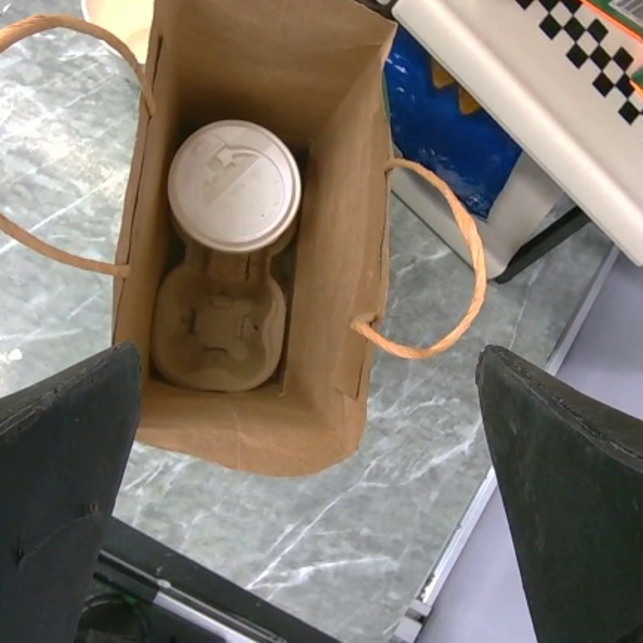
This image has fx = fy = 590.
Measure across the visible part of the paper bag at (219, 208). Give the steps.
Actual size ≈ 20.9 cm
Opposite edges: (151, 40), (325, 466)
Size in the image = √((325 − 151)² + (466 − 40)²) = 460 px
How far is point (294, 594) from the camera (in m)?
0.53
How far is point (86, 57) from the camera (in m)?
0.51
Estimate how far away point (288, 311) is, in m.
0.49
